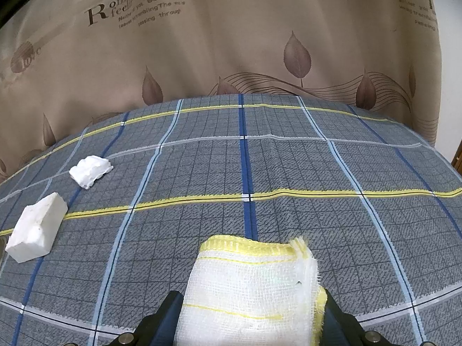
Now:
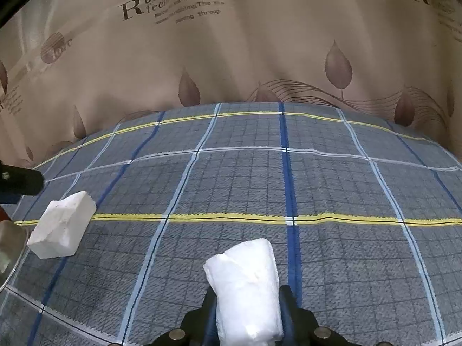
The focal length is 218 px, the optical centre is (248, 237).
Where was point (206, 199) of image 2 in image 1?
[168, 186]
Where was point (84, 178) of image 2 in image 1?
[55, 183]
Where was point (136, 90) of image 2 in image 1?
[102, 93]
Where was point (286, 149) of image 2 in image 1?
[244, 136]
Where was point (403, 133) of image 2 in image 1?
[365, 115]
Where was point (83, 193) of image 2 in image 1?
[55, 194]
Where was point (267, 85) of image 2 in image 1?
[227, 79]
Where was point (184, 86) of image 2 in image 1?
[147, 86]
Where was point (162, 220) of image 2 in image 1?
[129, 210]
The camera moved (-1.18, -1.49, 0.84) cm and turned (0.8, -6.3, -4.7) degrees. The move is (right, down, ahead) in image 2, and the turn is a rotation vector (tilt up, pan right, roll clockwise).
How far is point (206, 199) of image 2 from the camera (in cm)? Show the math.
In image 1: (168, 186)
Lens distortion: too large to triangulate
Estimated depth ~ 18.7 cm
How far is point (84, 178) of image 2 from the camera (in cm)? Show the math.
In image 1: (55, 183)
Lens distortion: too large to triangulate
Estimated depth ~ 24.8 cm
